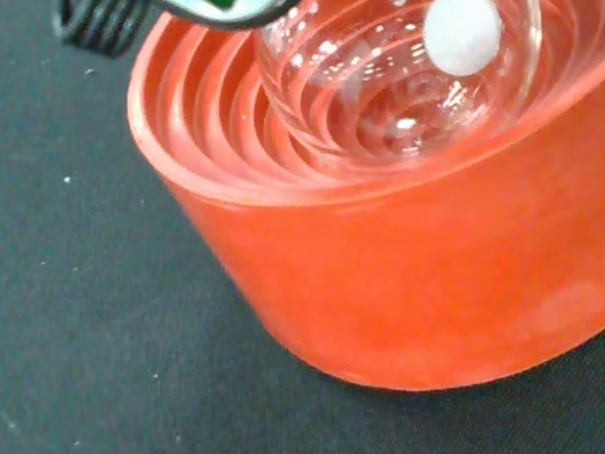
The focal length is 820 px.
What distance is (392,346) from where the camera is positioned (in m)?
0.135

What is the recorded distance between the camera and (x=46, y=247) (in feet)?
0.689

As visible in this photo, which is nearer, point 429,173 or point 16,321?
point 429,173

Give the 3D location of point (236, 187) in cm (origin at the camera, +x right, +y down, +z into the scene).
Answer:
(-1.0, -0.6, 11.9)

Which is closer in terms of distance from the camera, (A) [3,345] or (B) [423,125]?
(B) [423,125]

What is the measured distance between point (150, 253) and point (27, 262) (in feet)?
0.117

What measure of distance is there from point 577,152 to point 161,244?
112 millimetres

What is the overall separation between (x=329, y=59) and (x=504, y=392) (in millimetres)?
64

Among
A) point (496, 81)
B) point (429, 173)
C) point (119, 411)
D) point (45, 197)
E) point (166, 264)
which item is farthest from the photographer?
point (45, 197)

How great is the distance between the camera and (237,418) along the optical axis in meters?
0.158

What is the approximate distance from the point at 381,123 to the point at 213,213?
3.2 cm

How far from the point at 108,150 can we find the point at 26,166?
0.027 m

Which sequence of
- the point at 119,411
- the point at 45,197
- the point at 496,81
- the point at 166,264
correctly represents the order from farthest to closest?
the point at 45,197 > the point at 166,264 > the point at 119,411 > the point at 496,81

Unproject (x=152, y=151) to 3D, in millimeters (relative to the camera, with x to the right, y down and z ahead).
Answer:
(-24, -12, 132)

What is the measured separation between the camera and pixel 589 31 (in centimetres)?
13.1

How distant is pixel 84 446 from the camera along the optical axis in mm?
166

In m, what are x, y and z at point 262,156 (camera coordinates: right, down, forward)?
(-0.007, -0.012, 0.142)

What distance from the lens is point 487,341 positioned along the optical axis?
0.433 feet

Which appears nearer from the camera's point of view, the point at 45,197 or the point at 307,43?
the point at 307,43

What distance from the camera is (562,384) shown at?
139 millimetres

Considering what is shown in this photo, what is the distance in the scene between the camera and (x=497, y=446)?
5.35 inches

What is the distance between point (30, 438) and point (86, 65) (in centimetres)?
12.7

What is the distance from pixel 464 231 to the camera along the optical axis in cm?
11.2
